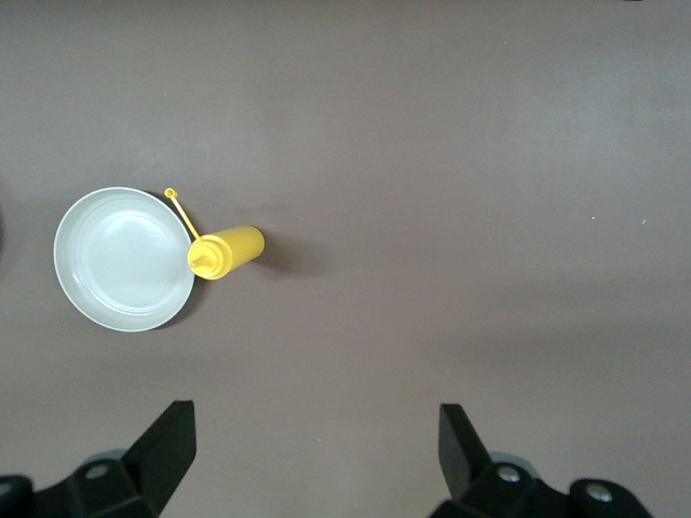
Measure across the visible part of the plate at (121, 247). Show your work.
Real size ≈ 19.8 cm
Opposite edges: (124, 188), (124, 330)
Size in pixels = 330 - 188 = 142 px
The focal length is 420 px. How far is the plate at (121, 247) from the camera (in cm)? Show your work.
Depth = focal length * real size / size in pixels = 420 * 19.8 / 142 = 58.6 cm
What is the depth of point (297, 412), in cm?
61.0
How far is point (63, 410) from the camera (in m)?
0.632
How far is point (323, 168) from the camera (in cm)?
55.3
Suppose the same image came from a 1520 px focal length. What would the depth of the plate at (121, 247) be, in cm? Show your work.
Depth = focal length * real size / size in pixels = 1520 * 19.8 / 142 = 211.9 cm
